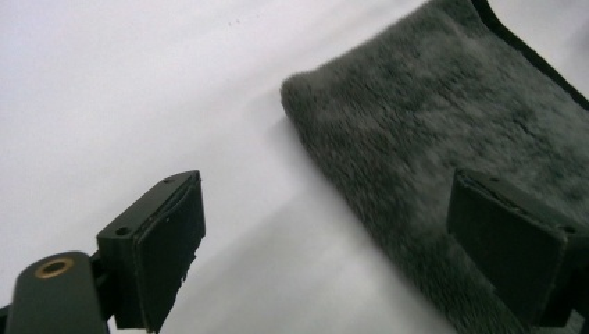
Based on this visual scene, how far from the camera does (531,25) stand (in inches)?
8.79

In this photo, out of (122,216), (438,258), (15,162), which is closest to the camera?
(122,216)

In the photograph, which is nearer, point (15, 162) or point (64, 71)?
point (15, 162)

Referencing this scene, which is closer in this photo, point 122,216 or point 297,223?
point 122,216

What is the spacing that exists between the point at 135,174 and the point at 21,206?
5.3 centimetres

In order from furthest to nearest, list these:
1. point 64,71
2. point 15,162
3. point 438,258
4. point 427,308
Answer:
point 64,71, point 15,162, point 427,308, point 438,258

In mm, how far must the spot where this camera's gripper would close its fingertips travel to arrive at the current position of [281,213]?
41

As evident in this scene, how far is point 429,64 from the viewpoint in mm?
168

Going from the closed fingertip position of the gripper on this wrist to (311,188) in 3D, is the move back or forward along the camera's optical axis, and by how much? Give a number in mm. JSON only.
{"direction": "forward", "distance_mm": 41}

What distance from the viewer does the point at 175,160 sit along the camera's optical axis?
0.158 m

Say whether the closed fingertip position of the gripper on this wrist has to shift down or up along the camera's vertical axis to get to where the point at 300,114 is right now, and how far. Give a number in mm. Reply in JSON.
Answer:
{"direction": "up", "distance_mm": 34}

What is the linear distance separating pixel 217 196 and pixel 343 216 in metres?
0.063

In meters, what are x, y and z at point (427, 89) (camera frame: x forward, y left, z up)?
(0.159, -0.070, 0.041)

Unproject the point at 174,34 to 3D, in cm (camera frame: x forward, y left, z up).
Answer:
(20.0, 8.1, 8.9)

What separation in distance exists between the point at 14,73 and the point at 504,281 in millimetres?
258

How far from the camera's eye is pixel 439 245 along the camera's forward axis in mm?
108

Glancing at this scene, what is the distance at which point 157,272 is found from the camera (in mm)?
69

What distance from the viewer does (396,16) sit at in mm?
221

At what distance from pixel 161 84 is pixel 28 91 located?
0.075 m

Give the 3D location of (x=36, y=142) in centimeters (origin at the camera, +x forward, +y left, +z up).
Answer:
(15.9, 13.7, 1.3)

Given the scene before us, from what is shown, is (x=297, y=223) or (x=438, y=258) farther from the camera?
(x=297, y=223)

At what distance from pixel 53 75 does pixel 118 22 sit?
0.055 metres

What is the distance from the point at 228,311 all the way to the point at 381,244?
7.3 centimetres

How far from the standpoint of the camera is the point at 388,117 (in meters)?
0.150

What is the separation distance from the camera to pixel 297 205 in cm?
15.0

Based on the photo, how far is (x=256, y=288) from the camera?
132 millimetres

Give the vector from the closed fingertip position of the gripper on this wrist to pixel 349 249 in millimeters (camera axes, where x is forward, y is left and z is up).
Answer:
(28, -16, -31)
